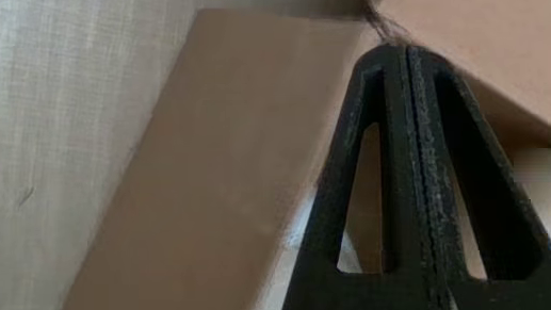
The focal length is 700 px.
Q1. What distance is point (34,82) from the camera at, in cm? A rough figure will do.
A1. 24 cm

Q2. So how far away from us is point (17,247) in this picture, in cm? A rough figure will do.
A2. 24 cm

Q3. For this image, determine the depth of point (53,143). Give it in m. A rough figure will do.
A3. 0.24 m

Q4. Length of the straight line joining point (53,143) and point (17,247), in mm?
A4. 36 mm

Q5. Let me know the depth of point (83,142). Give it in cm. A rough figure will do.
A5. 25 cm

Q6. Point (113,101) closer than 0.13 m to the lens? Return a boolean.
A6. false

